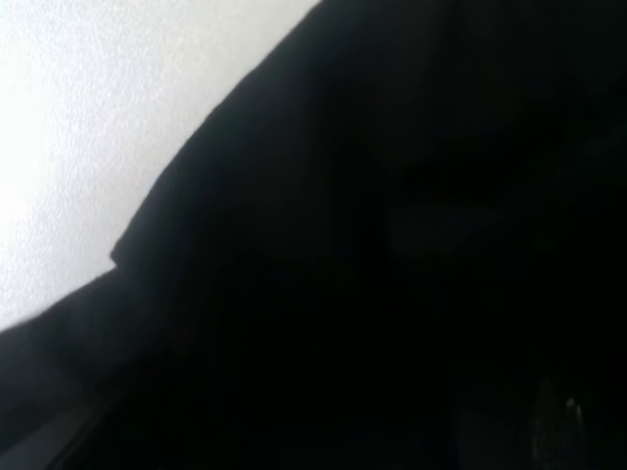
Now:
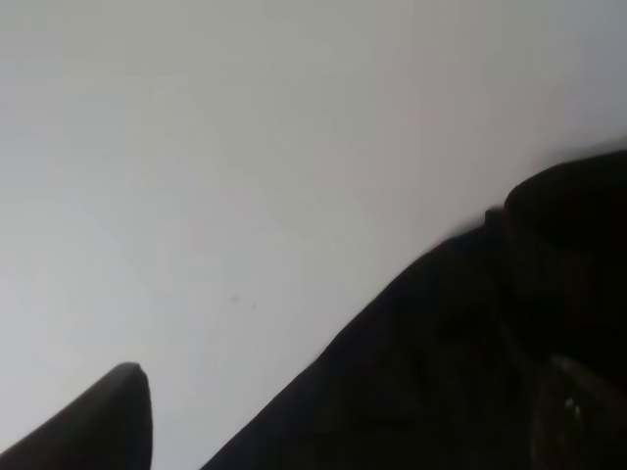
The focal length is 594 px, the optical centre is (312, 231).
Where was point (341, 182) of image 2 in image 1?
out of view
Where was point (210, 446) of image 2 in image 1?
out of view
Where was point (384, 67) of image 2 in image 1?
out of view
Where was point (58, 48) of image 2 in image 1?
out of view
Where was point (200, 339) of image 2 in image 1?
out of view
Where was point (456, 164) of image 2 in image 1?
out of view
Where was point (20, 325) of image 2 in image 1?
out of view
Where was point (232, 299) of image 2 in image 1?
out of view
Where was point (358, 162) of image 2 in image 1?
out of view
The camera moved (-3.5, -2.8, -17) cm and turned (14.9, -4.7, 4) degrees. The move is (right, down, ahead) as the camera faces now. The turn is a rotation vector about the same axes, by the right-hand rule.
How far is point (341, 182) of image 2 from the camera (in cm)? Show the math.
Match in image 1: out of view, so can't triangulate
Depth by eye ≈ 26.5 cm
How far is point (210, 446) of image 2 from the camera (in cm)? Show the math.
Match in image 1: out of view, so can't triangulate
Depth by eye ≈ 28.3 cm
